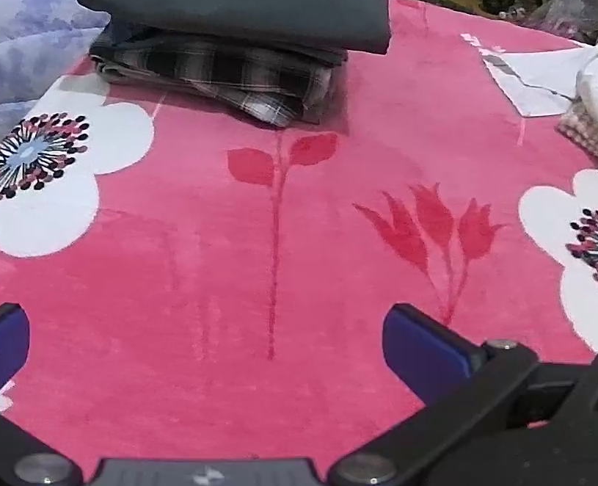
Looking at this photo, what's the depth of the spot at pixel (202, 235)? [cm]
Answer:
41.6
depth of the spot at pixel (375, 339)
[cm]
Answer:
37.5
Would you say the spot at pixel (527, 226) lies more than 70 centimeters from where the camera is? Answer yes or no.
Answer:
No
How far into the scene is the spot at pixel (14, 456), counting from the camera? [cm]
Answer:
6.0
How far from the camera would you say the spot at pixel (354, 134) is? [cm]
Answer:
53.2
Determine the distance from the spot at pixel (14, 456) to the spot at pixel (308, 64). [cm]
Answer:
49.7
